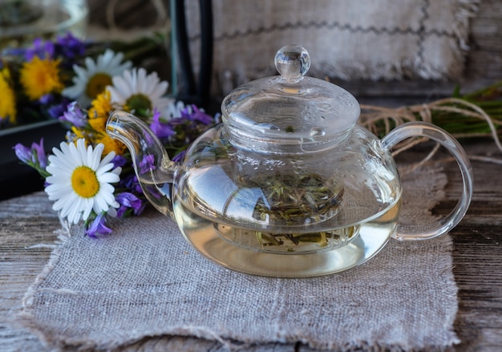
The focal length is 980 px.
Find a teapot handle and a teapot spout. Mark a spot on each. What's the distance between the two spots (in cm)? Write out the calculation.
Teapot handle: at (462, 165), depth: about 54.7 cm
Teapot spout: at (145, 158), depth: about 57.3 cm
Offset across the image: about 18.0 cm
Depth offset = 57.3 - 54.7 = 2.6 cm
Total distance = sqrt(offset across the image^2 + depth offset^2) = sqrt(18.0^2 + 2.6^2) = 18.2 cm
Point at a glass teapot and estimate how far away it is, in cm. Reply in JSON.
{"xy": [286, 176], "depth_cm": 53.9}
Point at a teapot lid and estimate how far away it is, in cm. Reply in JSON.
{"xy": [290, 104], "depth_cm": 54.2}
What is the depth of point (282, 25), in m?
0.856
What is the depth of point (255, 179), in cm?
54.1
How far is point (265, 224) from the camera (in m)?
0.531
